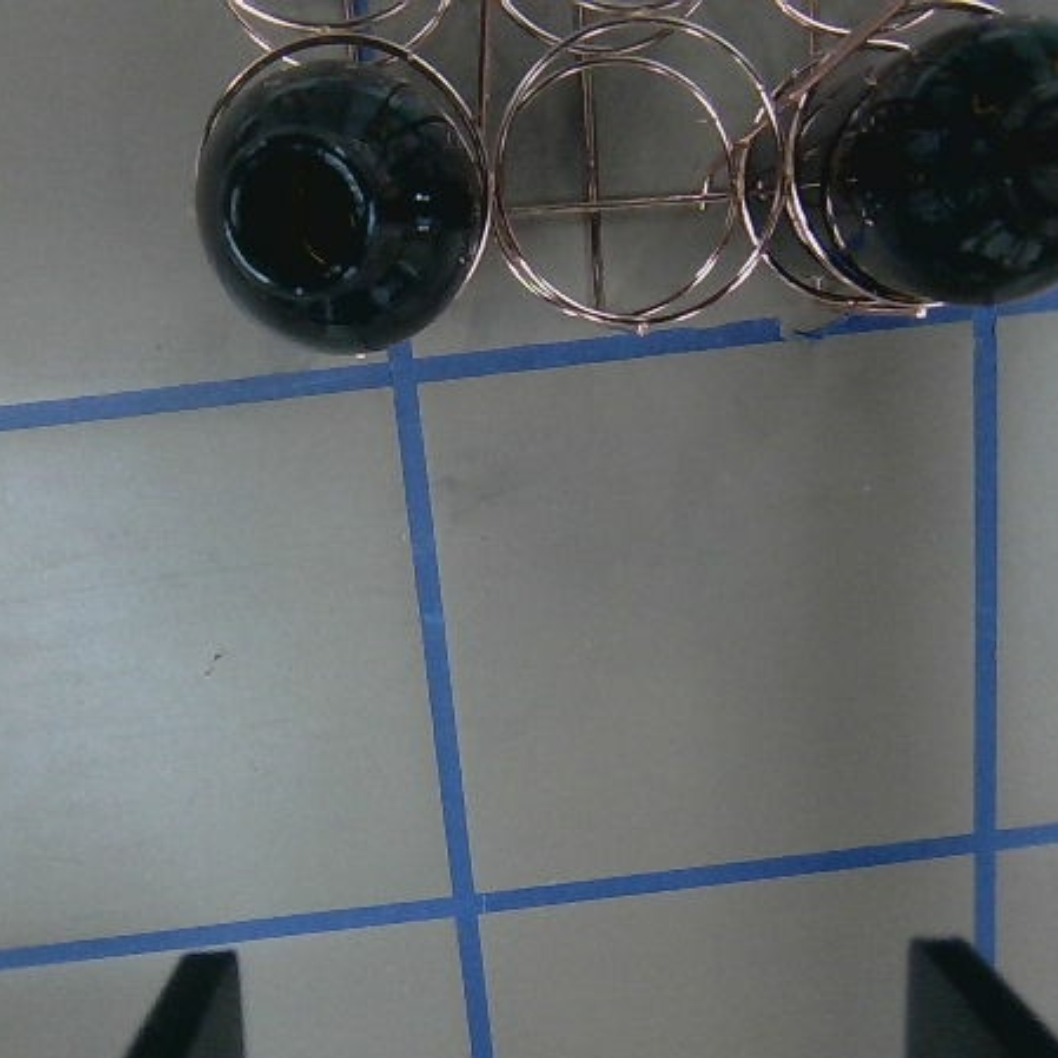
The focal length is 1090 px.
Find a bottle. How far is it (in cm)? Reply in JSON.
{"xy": [342, 187], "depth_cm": 18.0}
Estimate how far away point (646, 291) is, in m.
0.43
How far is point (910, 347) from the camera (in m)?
0.44
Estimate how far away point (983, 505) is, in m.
0.46
